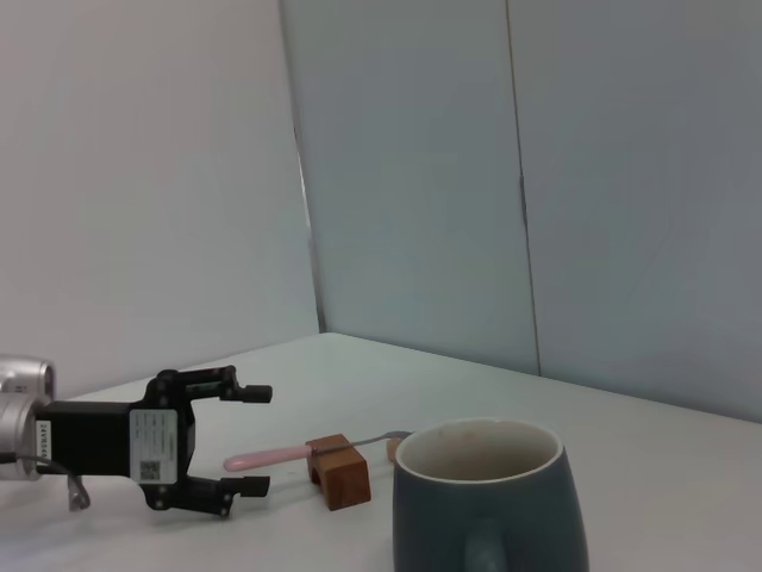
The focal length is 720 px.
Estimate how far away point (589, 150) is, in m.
0.635
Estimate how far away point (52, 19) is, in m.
0.833
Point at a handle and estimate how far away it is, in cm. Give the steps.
Position in the image: (485, 545)
Opposite edges: (466, 546), (504, 546)
Apparent span = 504 - 466 = 38 px
True span ≈ 1.5 cm
Depth = focal length * true span / apparent span = 720 * 1.5 / 38 = 28.4 cm
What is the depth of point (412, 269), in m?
0.877
